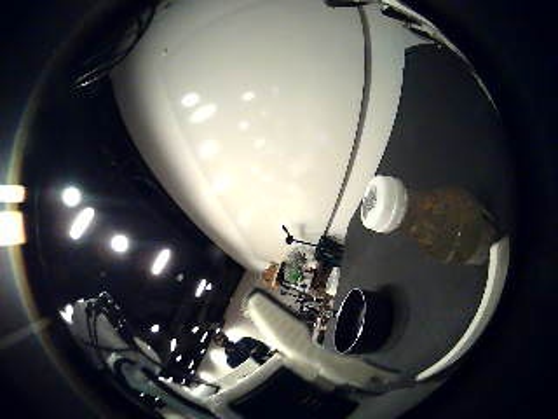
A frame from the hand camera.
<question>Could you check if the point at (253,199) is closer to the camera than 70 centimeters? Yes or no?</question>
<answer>no</answer>
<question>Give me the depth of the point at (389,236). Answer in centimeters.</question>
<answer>approx. 35.5 centimeters</answer>
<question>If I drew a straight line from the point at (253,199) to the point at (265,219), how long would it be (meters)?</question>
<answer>approx. 0.304 meters</answer>
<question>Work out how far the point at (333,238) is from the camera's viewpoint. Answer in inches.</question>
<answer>approx. 49.7 inches</answer>
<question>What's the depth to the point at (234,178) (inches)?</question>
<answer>approx. 46.3 inches</answer>
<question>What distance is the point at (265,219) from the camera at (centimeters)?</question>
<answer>approx. 151.3 centimeters</answer>
